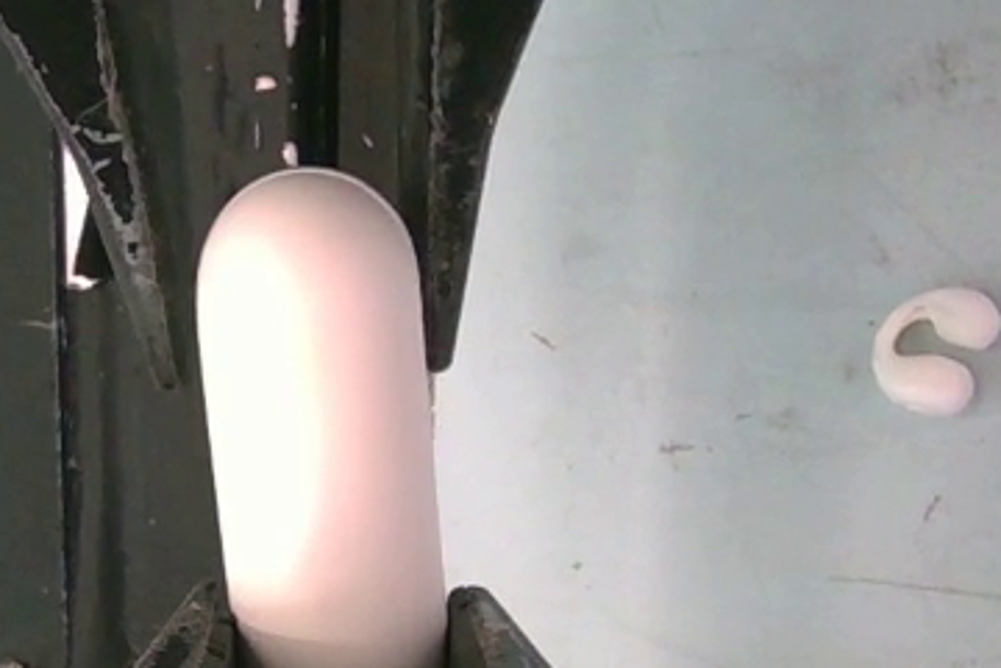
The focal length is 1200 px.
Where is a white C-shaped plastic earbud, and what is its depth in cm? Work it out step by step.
Pixel: (918, 379)
Edge pixels: (908, 406), (957, 288)
Apparent span = sqrt((957 - 908)**2 + (406 - 288)**2) = 128 px
Actual span ~ 2.7 cm
Depth = focal length * actual span / apparent span = 1200 * 2.7 / 128 = 25.3 cm
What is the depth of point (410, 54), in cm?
12.3
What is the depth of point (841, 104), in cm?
25.9
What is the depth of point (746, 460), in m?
0.276
